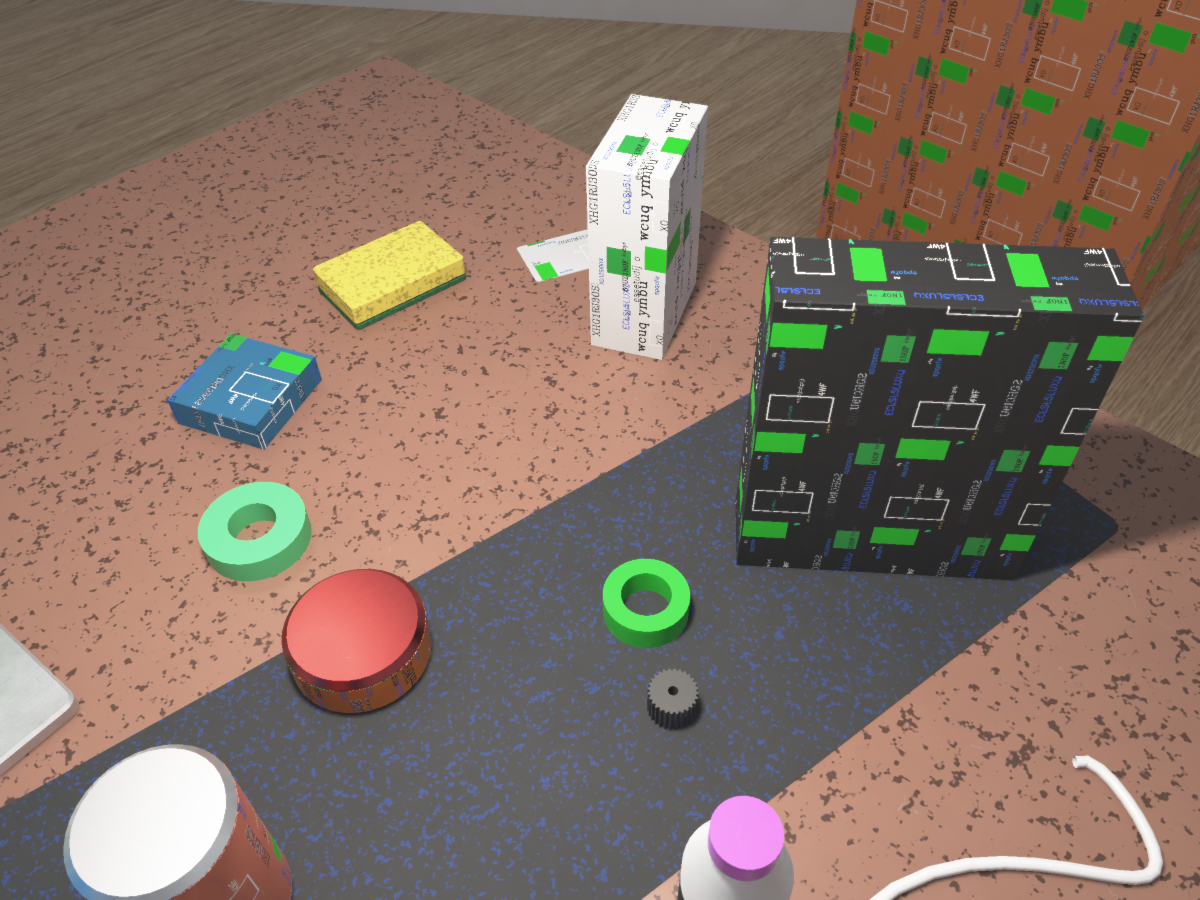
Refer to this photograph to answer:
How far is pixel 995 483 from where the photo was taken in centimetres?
58.5

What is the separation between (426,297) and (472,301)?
0.040 m

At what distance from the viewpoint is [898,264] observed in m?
0.518

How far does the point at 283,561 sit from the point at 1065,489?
53.7 cm

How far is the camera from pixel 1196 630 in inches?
24.65

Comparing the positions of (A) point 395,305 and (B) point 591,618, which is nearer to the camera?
(B) point 591,618

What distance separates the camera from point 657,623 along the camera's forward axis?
612 millimetres

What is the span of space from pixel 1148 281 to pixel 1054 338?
1.473 meters

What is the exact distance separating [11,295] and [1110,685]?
0.899m

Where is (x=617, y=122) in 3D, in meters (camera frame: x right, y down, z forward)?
(0.013, -0.238, 0.730)

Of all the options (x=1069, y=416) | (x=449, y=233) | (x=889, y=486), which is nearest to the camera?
(x=1069, y=416)

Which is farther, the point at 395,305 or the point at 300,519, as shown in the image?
the point at 395,305

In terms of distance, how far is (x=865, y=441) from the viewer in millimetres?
568

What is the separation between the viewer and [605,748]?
1.897 ft

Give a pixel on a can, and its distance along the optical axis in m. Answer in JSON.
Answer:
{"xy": [357, 640], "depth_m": 0.589}

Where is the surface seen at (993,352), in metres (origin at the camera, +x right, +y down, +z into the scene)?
(0.201, -0.050, 0.513)

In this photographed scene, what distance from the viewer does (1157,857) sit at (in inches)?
20.72

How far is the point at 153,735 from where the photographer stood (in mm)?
588
